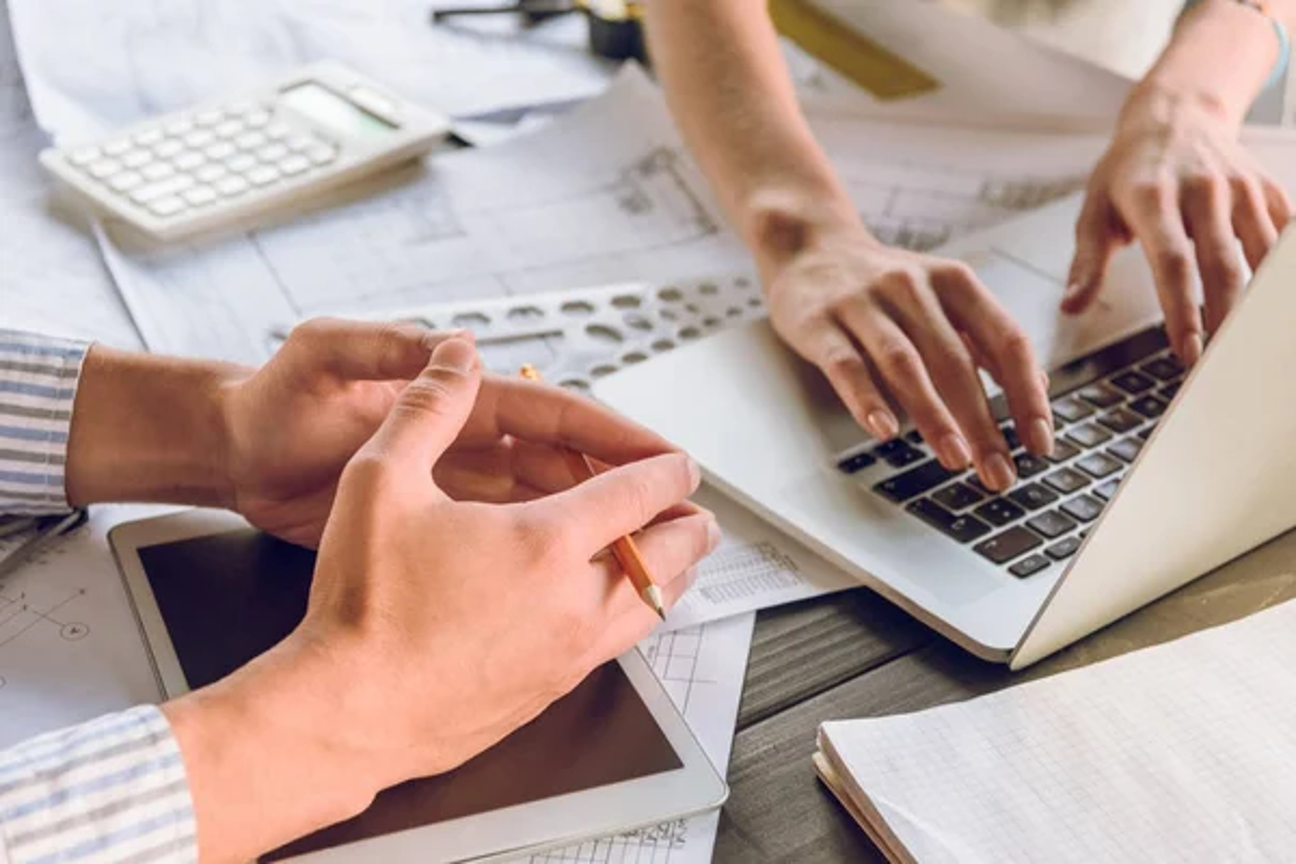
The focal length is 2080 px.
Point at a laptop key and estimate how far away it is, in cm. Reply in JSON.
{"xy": [949, 521], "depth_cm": 90.3}
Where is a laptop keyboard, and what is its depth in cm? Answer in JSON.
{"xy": [1042, 482], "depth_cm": 92.5}
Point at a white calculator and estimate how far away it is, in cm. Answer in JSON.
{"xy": [249, 154], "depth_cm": 118.1}
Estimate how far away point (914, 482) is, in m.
0.93
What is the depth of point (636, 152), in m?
1.24
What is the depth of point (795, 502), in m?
0.92
